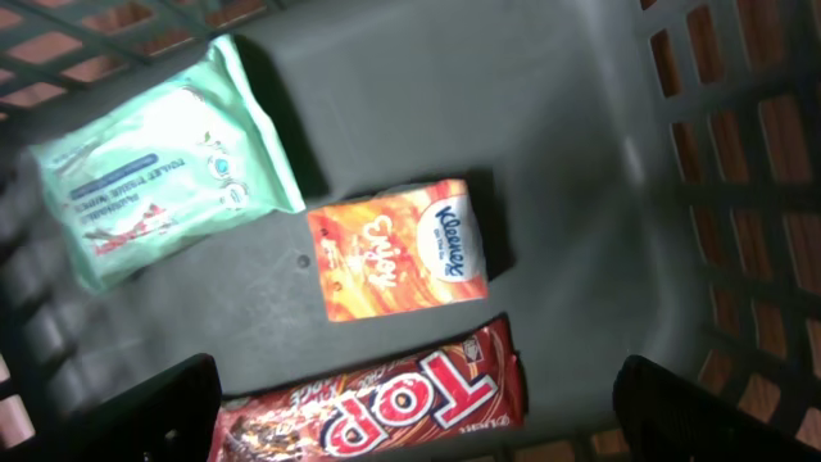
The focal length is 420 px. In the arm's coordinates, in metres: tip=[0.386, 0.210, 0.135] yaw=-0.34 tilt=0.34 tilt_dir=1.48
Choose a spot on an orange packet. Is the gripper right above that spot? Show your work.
Orange packet: pixel (398, 241)
Spot straight below the gripper: (429, 284)
Error right in the image ≈ -0.014 m
Error up in the image ≈ 0.018 m
Image right, in the arm's axes = (cos(yaw), sin(yaw)) = (cos(-0.34), sin(-0.34)) = (0.943, -0.333)
Image up, in the arm's axes = (-sin(yaw), cos(yaw)) = (0.333, 0.943)
Move = error right × image right + error up × image up = -0.014 × (0.943, -0.333) + 0.018 × (0.333, 0.943) = (-0.007, 0.022) m
Target = tip + move = (0.386, 0.210) + (-0.007, 0.022) = (0.379, 0.232) m
Distance to move = √((-0.007)² + 0.022²) = 0.023 m
Lined up (within 0.02 m)? 0.023 ≥ 0.02, so no
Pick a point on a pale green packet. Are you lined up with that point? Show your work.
Pale green packet: pixel (169, 172)
Spot straight below the gripper: (429, 284)
Error right in the image ≈ -0.122 m
Error up in the image ≈ 0.047 m
Image right, in the arm's axes = (cos(yaw), sin(yaw)) = (cos(-0.34), sin(-0.34)) = (0.943, -0.333)
Image up, in the arm's axes = (-sin(yaw), cos(yaw)) = (0.333, 0.943)
Move = error right × image right + error up × image up = -0.122 × (0.943, -0.333) + 0.047 × (0.333, 0.943) = (-0.099, 0.085) m
Target = tip + move = (0.386, 0.210) + (-0.099, 0.085) = (0.287, 0.295) m
Distance to move = √((-0.099)² + 0.085²) = 0.130 m
Lined up (within 0.02 m)? 0.130 ≥ 0.02, so no
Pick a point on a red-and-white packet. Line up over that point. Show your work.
Red-and-white packet: pixel (440, 393)
Spot straight below the gripper: (429, 284)
Error right in the image ≈ 0.005 m
Error up in the image ≈ -0.056 m
Image right, in the arm's axes = (cos(yaw), sin(yaw)) = (cos(-0.34), sin(-0.34)) = (0.943, -0.333)
Image up, in the arm's axes = (-sin(yaw), cos(yaw)) = (0.333, 0.943)
Move = error right × image right + error up × image up = 0.005 × (0.943, -0.333) + (-0.056) × (0.333, 0.943) = (-0.014, -0.054) m
Target = tip + move = (0.386, 0.210) + (-0.014, -0.054) = (0.372, 0.156) m
Distance to move = √((-0.014)² + (-0.054)²) = 0.056 m
Lined up before the move (within 0.02 m)? 0.056 ≥ 0.02, so no
